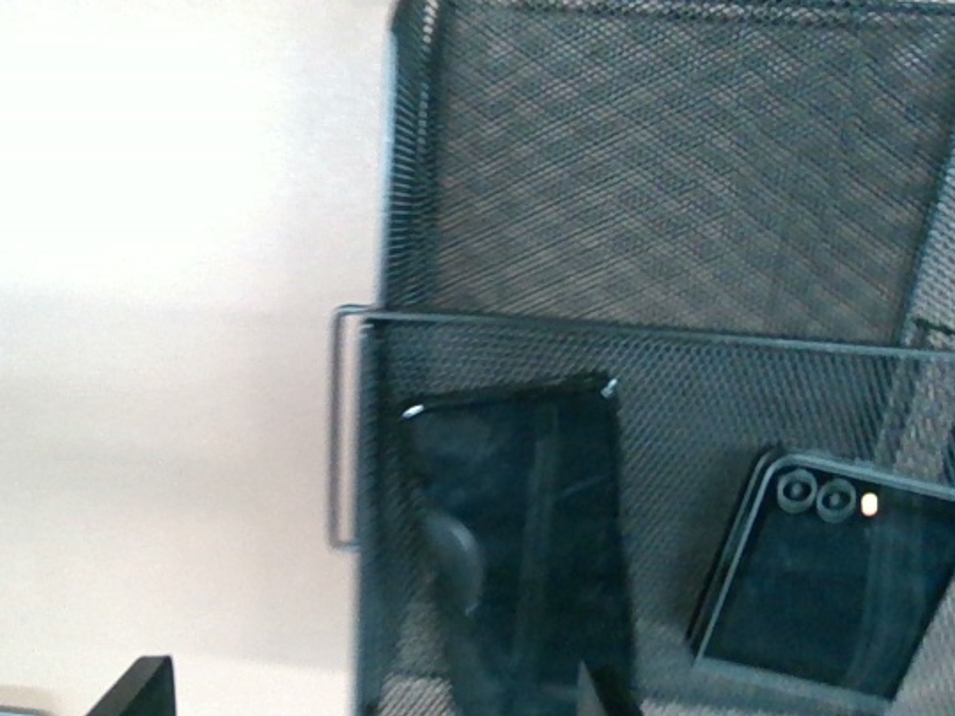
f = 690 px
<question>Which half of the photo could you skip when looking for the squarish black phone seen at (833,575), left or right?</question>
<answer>left</answer>
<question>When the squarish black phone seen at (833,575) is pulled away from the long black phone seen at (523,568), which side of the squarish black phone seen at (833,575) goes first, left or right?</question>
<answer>right</answer>
